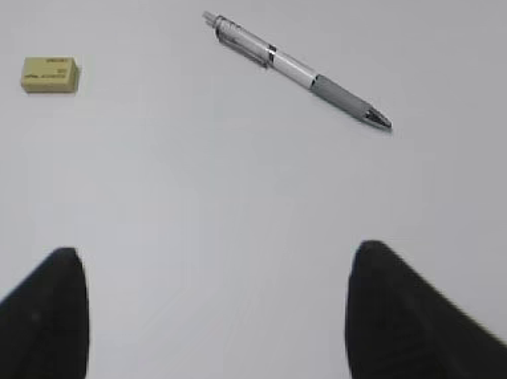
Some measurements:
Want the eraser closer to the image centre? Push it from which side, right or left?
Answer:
left
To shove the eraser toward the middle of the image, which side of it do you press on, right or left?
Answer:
left
